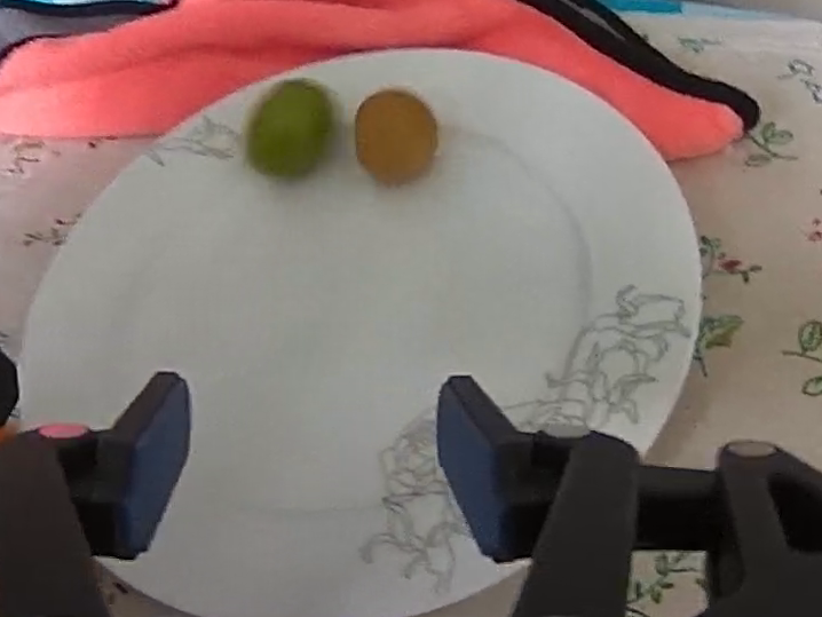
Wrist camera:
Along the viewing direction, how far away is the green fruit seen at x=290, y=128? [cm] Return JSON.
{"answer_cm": 27.7}
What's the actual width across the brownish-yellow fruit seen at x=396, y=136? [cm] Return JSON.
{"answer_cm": 2.6}
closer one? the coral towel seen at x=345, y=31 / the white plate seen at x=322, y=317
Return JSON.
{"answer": "white plate"}
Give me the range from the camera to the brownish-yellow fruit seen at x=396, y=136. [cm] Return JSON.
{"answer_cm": 26.6}
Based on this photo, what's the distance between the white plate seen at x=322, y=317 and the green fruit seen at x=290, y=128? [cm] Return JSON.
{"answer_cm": 6.4}
